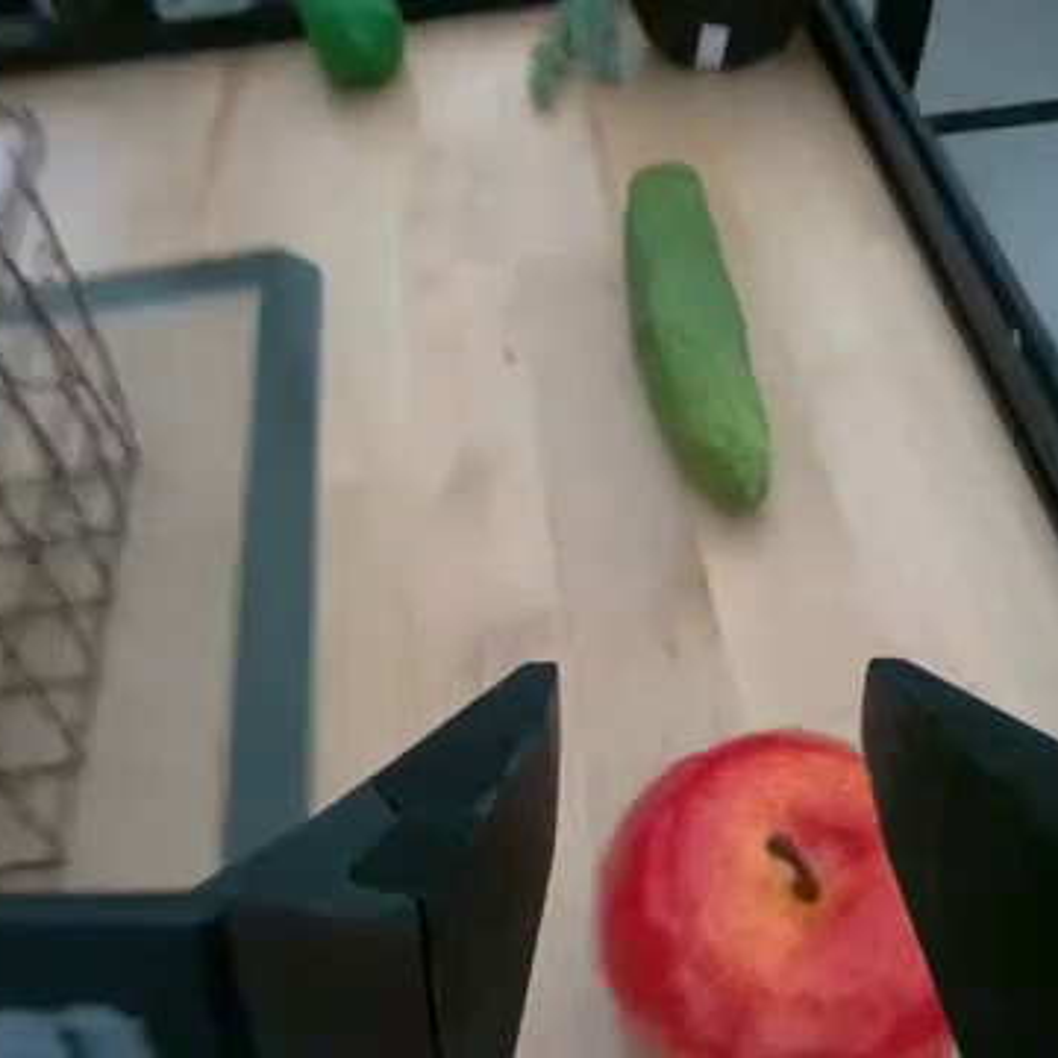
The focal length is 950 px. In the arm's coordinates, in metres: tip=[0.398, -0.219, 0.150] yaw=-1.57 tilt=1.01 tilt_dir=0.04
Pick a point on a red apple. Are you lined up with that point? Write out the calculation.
Red apple: at (762, 953)
Where the gripper would land, going straight down: (698, 907)
Error right in the picture ≈ 0.011 m
Error up in the picture ≈ -0.008 m
Picture right, in the arm's axes = (cos(yaw), sin(yaw)) = (cos(-1.57), sin(-1.57)) = (0.001, -1.000)
Picture up, in the arm's axes = (-sin(yaw), cos(yaw)) = (1.000, 0.001)
Move = error right × picture right + error up × picture up = 0.011 × (0.001, -1.000) + (-0.008) × (1.000, 0.001) = (-0.008, -0.011) m
Target = tip + move = (0.398, -0.219) + (-0.008, -0.011) = (0.390, -0.230) m
Distance to move = √((-0.008)² + (-0.011)²) = 0.014 m
Lined up (within 0.02 m)? 0.014 < 0.02, so yes
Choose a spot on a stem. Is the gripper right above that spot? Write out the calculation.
Stem: at (780, 847)
Where the gripper would land, going straight down: (698, 907)
Error right in the picture ≈ 0.016 m
Error up in the picture ≈ 0.011 m
Picture right, in the arm's axes = (cos(yaw), sin(yaw)) = (cos(-1.57), sin(-1.57)) = (0.001, -1.000)
Picture up, in the arm's axes = (-sin(yaw), cos(yaw)) = (1.000, 0.001)
Move = error right × picture right + error up × picture up = 0.016 × (0.001, -1.000) + 0.011 × (1.000, 0.001) = (0.011, -0.016) m
Target = tip + move = (0.398, -0.219) + (0.011, -0.016) = (0.409, -0.235) m
Distance to move = √(0.011² + (-0.016)²) = 0.019 m
Lined up (within 0.02 m)? 0.019 < 0.02, so yes
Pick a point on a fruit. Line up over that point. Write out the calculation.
Fruit: at (683, 304)
Where the gripper would land, going straight down: (698, 907)
Error right in the picture ≈ 0.005 m
Error up in the picture ≈ 0.209 m
Picture right, in the arm's axes = (cos(yaw), sin(yaw)) = (cos(-1.57), sin(-1.57)) = (0.001, -1.000)
Picture up, in the arm's axes = (-sin(yaw), cos(yaw)) = (1.000, 0.001)
Move = error right × picture right + error up × picture up = 0.005 × (0.001, -1.000) + 0.209 × (1.000, 0.001) = (0.209, -0.005) m
Target = tip + move = (0.398, -0.219) + (0.209, -0.005) = (0.607, -0.224) m
Distance to move = √(0.209² + (-0.005)²) = 0.209 m
Lined up before the move (within 0.02 m)? 0.209 ≥ 0.02, so no
